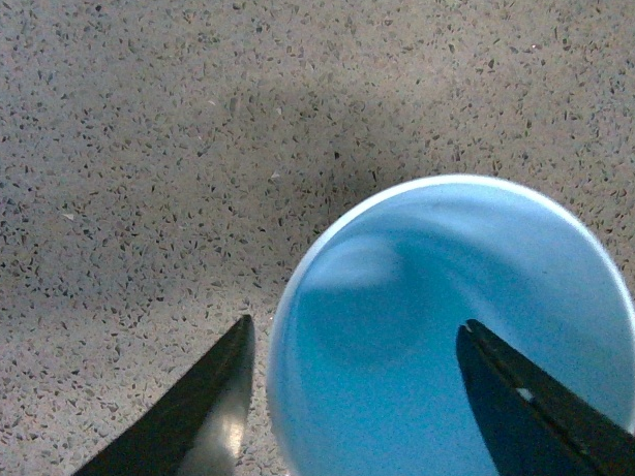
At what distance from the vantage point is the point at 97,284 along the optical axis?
15.6 centimetres

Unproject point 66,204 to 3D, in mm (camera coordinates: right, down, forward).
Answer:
(-96, -13, 157)

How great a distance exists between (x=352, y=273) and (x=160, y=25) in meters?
0.12

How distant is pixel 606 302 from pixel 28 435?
193 millimetres

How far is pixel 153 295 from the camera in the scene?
157mm

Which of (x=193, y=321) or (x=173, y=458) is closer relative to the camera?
(x=173, y=458)

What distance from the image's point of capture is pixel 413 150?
0.555 ft

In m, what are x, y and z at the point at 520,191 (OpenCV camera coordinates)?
(0.045, -0.010, 0.091)

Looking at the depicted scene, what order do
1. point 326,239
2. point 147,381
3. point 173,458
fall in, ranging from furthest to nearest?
point 147,381 > point 326,239 > point 173,458

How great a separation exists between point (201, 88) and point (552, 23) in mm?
152

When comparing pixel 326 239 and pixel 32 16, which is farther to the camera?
pixel 32 16

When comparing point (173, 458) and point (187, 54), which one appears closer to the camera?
point (173, 458)

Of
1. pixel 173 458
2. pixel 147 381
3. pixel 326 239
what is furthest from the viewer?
pixel 147 381

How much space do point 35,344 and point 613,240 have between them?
0.24 m

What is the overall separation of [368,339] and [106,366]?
0.10m

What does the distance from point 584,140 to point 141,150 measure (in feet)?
0.60

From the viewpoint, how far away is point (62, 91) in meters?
0.16

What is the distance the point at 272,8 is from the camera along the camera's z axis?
0.557ft

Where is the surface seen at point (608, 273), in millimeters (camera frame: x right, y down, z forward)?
(69, 8, 97)

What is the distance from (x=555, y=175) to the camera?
6.82 inches

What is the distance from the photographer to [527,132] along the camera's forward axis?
17.4cm

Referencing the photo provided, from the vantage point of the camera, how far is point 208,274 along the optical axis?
16.0 centimetres

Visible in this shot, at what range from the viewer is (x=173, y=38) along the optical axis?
165 mm
